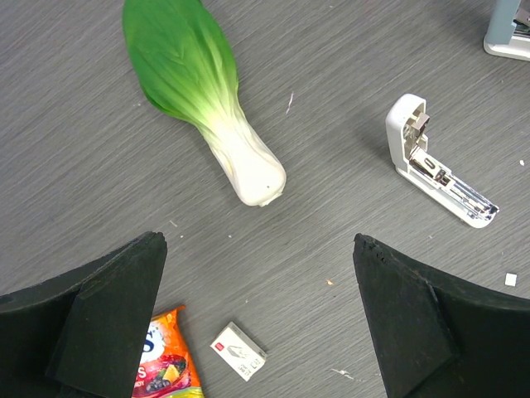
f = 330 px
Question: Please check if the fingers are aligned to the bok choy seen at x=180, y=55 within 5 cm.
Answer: No

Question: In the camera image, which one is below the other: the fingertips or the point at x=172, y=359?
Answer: The point at x=172, y=359

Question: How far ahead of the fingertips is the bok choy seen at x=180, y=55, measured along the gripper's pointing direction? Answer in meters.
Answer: Around 0.217 m

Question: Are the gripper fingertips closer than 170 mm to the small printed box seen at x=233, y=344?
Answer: No

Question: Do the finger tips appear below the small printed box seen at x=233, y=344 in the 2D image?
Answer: No

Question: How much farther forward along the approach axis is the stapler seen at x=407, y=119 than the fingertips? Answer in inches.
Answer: Around 4.3 in

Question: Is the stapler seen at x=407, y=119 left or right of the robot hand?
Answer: Right

